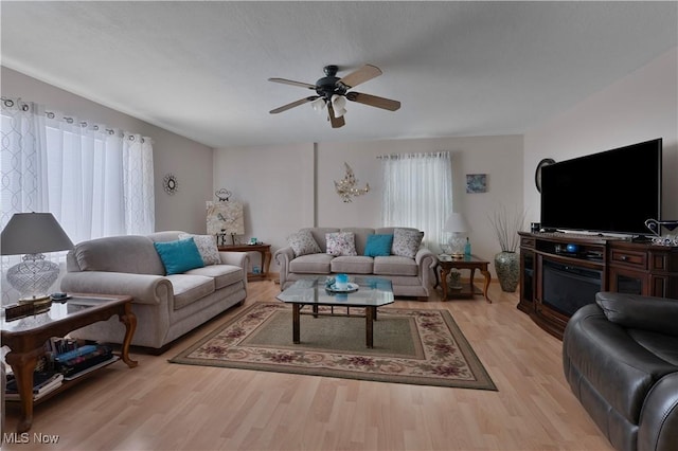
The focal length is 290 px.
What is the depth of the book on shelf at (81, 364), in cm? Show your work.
Endpoints: (56, 370), (111, 348)
Real span ~ 39.2 cm
Span in the image = sqrt((111 - 56)**2 + (370 - 348)**2) = 59 px
Distance from the camera = focal length * real span / span in the image = 290 * 39.2 / 59 = 192.7 cm
